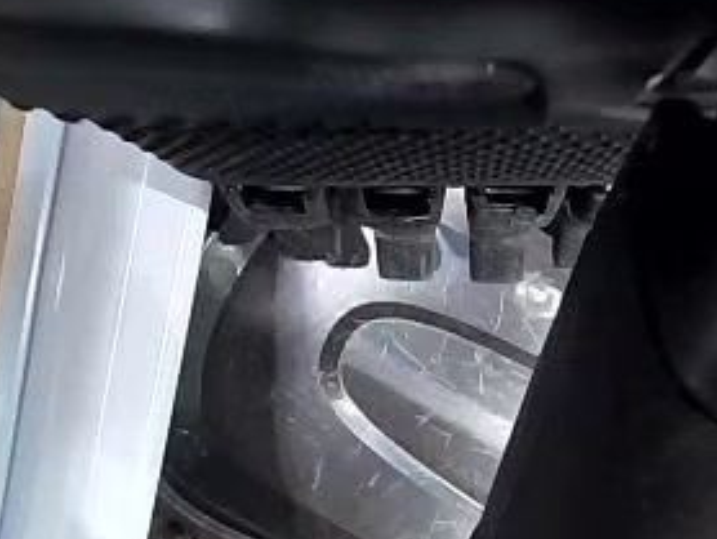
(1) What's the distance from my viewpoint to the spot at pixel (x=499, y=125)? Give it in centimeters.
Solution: 6.7 centimeters
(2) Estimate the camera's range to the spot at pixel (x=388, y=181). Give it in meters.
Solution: 0.103 meters
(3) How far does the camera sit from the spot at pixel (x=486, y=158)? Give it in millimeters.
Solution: 85 millimeters
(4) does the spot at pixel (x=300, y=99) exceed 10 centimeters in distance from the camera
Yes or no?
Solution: No
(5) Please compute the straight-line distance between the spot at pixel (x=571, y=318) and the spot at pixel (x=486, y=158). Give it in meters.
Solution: 0.027 meters
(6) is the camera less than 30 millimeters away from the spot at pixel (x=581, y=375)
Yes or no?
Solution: No
